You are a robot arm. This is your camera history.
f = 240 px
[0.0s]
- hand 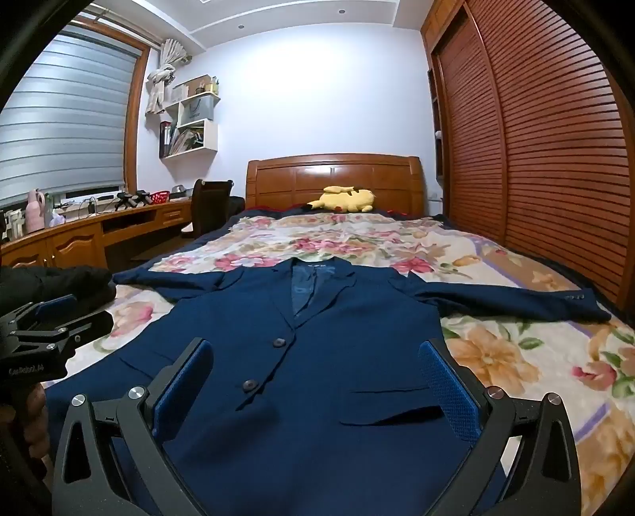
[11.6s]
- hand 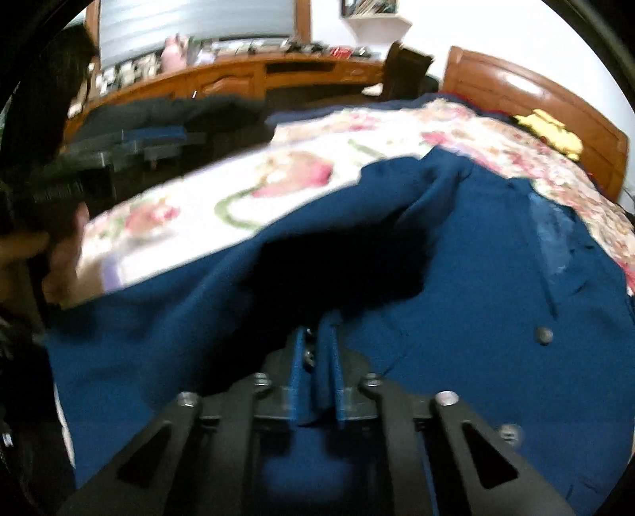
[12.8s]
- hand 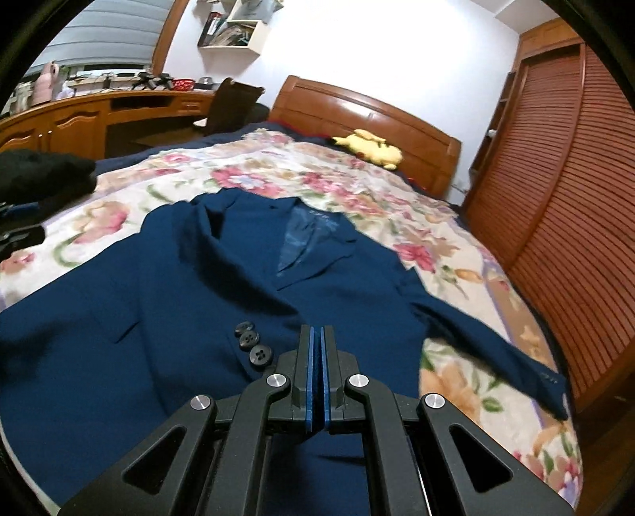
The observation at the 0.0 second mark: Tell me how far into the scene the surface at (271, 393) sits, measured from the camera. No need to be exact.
0.2m.
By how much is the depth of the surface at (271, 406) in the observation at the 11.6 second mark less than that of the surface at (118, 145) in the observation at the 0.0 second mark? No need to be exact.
1.3m.
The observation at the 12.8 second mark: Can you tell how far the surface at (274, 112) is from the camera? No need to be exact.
1.5m.
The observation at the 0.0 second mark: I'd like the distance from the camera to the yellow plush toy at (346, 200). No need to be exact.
1.6m.
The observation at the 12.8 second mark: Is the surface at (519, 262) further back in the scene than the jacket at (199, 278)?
Yes.
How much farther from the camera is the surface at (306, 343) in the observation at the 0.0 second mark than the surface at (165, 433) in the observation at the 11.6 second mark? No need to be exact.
0.2m.
